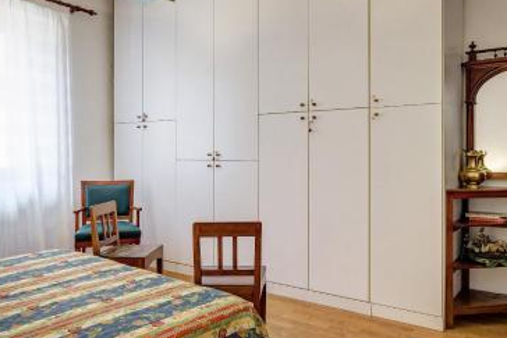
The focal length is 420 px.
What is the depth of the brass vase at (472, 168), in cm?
311.1
